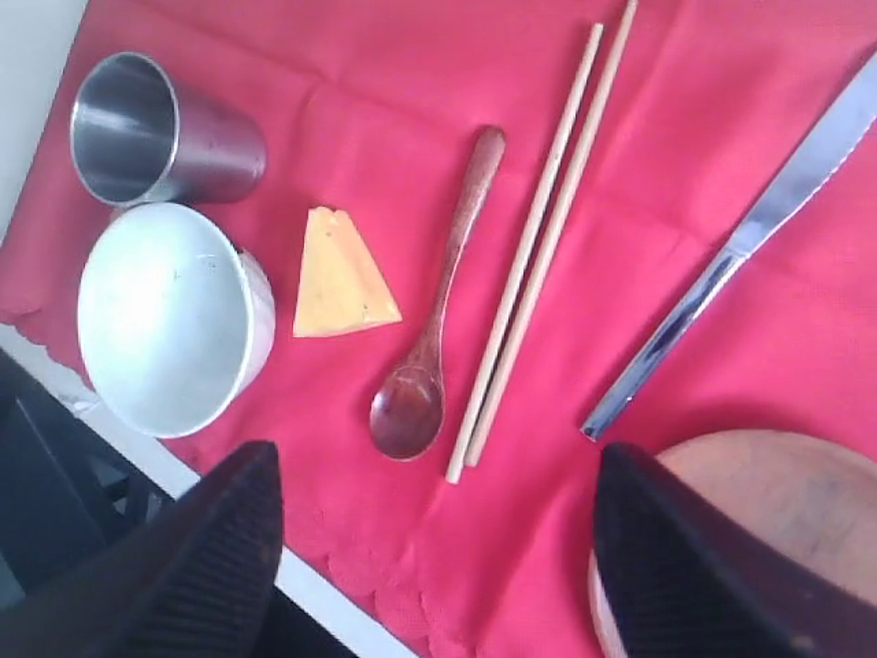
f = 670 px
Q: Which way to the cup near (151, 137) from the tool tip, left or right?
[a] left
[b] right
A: [a] left
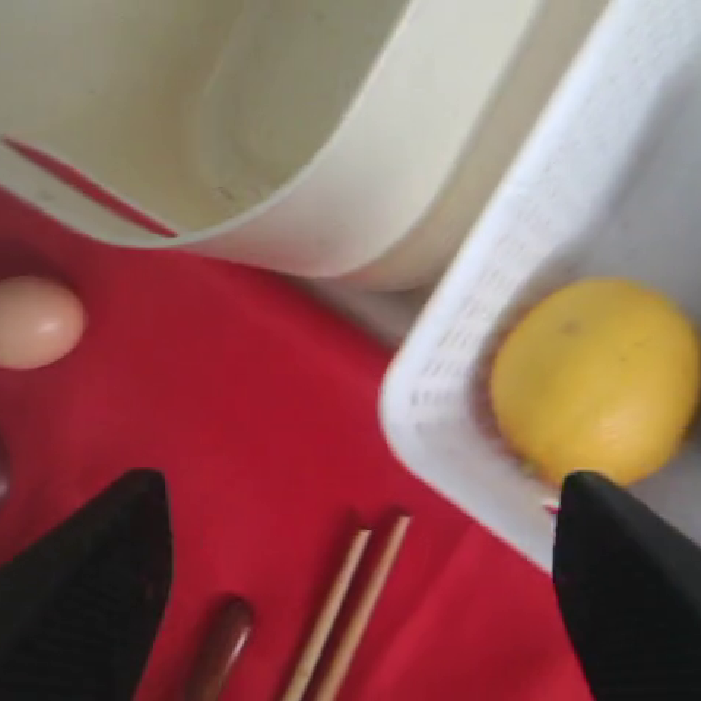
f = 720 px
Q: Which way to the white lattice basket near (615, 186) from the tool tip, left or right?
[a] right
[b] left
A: [a] right
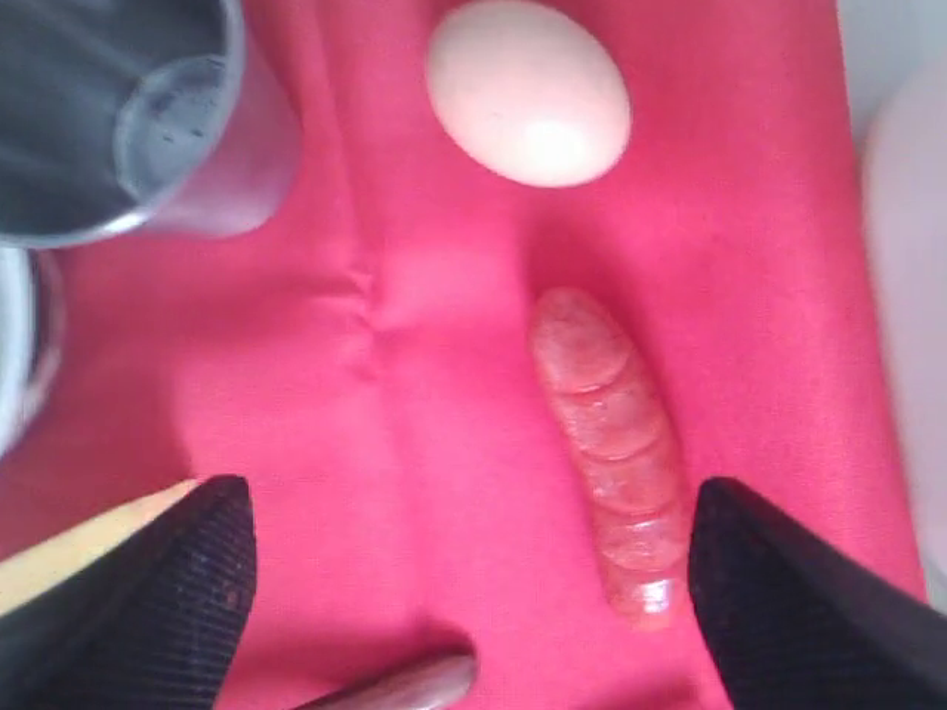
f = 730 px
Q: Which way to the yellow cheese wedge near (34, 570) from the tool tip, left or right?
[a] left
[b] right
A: [a] left
